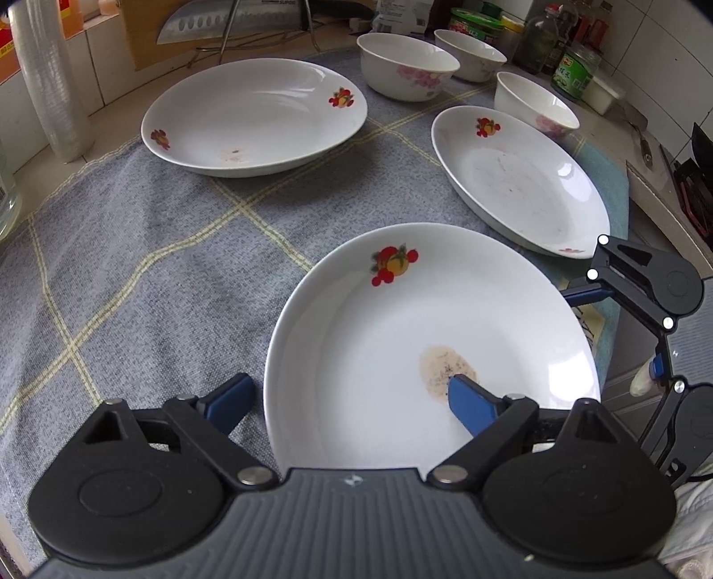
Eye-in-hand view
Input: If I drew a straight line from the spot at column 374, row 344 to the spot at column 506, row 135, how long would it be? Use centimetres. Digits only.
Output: 26
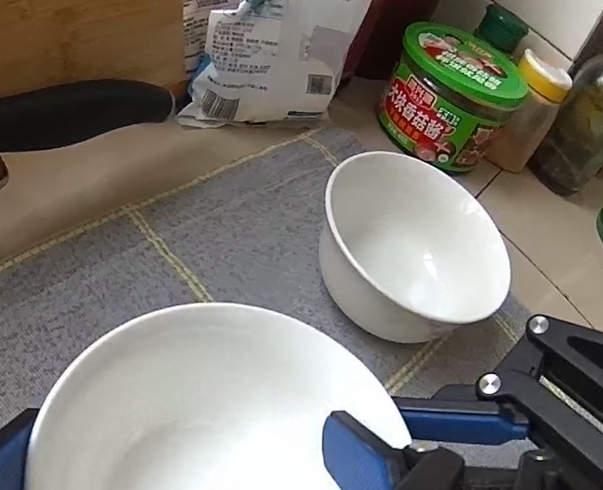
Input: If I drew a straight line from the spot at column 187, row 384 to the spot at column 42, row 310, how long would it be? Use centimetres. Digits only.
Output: 11
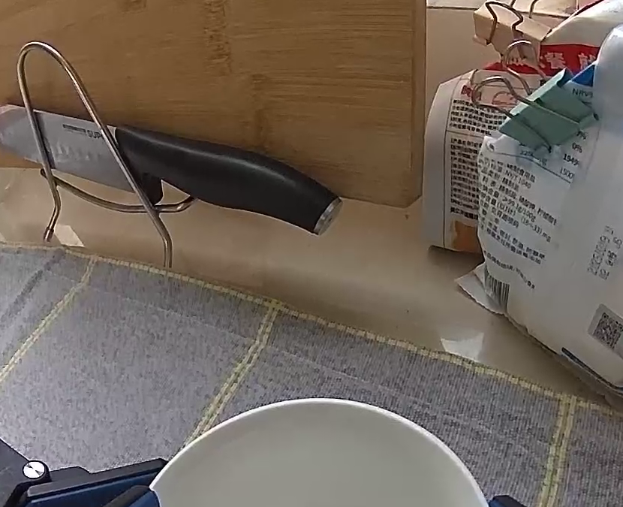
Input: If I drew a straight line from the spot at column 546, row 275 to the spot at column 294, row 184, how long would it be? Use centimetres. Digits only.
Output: 11
